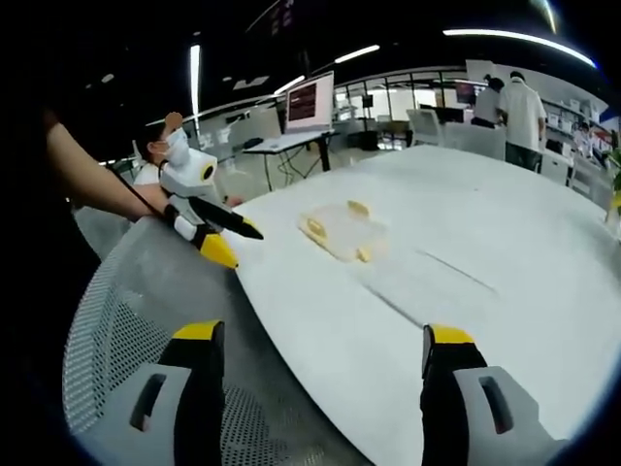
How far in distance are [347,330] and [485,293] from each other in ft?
0.612

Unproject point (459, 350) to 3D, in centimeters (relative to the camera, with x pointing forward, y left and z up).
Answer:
(6.6, -6.4, -5.1)

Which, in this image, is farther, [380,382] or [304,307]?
[304,307]

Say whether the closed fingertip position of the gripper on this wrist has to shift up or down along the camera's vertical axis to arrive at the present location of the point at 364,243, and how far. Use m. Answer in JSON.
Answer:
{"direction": "up", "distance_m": 0.044}

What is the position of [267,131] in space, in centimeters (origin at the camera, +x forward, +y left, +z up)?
(476.0, 132.8, 274.1)

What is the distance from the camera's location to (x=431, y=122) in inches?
68.62

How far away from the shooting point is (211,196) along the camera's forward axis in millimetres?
298

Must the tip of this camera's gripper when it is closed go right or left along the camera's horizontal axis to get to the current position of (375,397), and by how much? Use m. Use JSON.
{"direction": "right", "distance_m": 0.040}

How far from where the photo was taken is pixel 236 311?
0.257 meters

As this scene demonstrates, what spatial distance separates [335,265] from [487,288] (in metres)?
0.226

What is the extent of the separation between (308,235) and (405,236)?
17.7 centimetres

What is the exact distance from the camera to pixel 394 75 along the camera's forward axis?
3838mm

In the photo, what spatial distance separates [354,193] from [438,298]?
366 millimetres

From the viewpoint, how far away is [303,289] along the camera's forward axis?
27.2 centimetres

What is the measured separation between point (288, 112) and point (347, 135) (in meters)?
4.254

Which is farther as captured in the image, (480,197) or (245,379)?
(480,197)

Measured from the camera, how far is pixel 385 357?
0.170 m

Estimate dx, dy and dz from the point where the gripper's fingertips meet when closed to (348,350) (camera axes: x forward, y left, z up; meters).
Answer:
(0.059, -0.020, -0.062)

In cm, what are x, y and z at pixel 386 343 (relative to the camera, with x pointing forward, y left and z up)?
(18.4, -7.1, -11.0)

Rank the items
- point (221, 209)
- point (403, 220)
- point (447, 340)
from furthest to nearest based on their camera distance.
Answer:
point (403, 220) → point (221, 209) → point (447, 340)

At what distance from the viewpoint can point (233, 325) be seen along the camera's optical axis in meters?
0.232

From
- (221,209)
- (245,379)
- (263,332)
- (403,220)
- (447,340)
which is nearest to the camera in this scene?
(447,340)

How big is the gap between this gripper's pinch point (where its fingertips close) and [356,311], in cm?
11.0

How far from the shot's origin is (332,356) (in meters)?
0.184

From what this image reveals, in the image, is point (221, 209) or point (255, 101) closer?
point (221, 209)

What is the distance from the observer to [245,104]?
4314mm

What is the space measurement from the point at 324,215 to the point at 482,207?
37.8 cm
